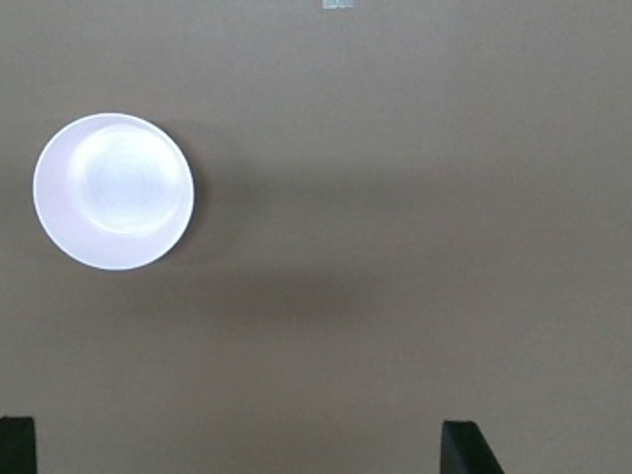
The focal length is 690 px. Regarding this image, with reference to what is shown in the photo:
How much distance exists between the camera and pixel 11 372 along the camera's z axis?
592 millimetres

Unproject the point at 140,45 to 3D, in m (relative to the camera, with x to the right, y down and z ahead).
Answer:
(-0.137, -0.150, 0.519)

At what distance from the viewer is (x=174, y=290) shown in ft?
1.909

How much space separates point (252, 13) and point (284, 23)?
2.6cm

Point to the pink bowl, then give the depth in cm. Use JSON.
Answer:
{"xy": [115, 193], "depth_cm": 55.0}

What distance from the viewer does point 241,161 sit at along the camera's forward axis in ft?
1.815

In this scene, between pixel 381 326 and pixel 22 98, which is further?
pixel 381 326

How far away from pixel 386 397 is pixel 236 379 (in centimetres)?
13.3

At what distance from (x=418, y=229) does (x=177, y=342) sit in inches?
8.92

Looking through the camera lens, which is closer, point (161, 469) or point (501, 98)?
point (501, 98)

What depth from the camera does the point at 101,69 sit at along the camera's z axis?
52.3 cm

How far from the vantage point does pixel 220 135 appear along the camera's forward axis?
54.6 cm

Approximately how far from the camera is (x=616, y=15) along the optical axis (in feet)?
1.768

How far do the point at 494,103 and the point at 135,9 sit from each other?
0.966ft

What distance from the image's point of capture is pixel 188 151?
54.8 cm

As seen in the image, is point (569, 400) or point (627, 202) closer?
point (627, 202)

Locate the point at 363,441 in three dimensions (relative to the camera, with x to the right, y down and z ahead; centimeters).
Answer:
(4.2, 18.1, 63.4)

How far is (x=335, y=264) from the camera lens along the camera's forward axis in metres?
0.584
